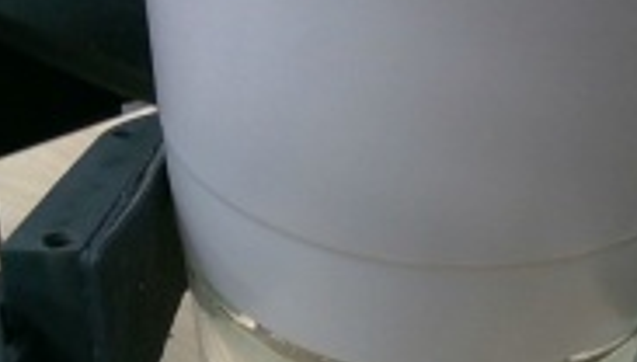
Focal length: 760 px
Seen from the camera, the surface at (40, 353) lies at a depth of eight centimetres.
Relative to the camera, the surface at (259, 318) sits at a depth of eight centimetres.
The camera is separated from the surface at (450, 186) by six centimetres.
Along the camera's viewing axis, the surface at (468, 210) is six centimetres out.
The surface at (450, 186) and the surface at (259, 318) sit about three centimetres from each other.
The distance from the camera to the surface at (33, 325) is eight centimetres.
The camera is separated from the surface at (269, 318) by eight centimetres.
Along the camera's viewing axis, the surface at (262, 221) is seven centimetres out.
